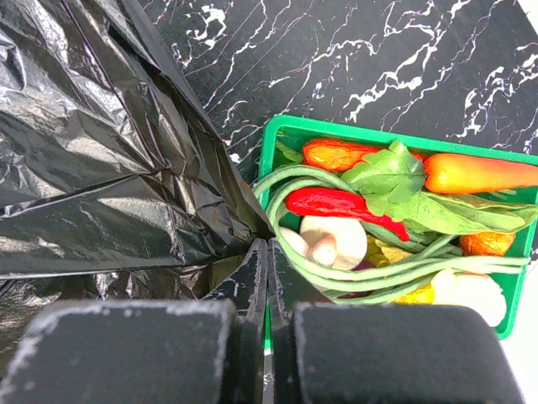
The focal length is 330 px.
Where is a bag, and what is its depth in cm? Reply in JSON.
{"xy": [123, 195], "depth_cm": 23.2}
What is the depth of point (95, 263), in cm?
22.7
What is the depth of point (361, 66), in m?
0.397
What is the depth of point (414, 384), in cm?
2.9
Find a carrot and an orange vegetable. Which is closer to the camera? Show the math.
Carrot: at (452, 172), depth ≈ 35.8 cm
Orange vegetable: at (488, 243), depth ≈ 39.9 cm
Depths: 35.8 < 39.9
Closer: carrot
